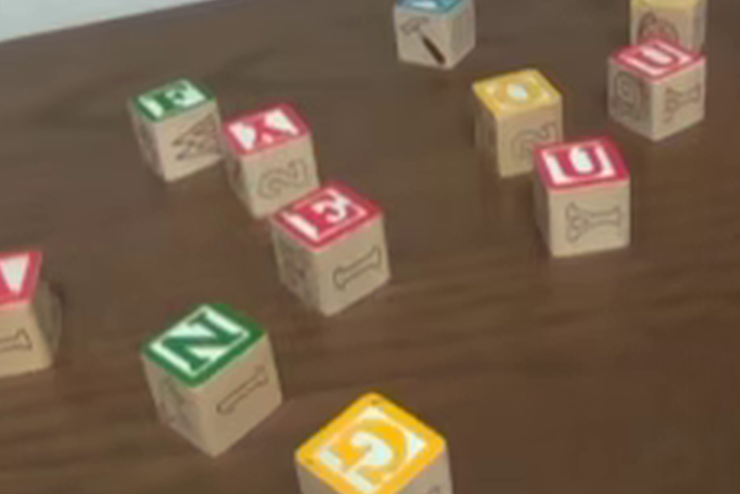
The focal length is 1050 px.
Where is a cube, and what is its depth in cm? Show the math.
Location: (211, 369)
Endpoints: (175, 326), (251, 427)
Size in pixels = sqrt((251 - 175)^2 + (427 - 326)^2) = 126 px
Physical size ≈ 3.9 cm
Distance = focal length * physical size / size in pixels = 1050 * 3.9 / 126 = 32.5 cm
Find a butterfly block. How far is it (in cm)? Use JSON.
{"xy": [4, 314], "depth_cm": 34.4}
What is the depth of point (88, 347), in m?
0.366
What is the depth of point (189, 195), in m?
0.443
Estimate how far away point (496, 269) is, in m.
0.383
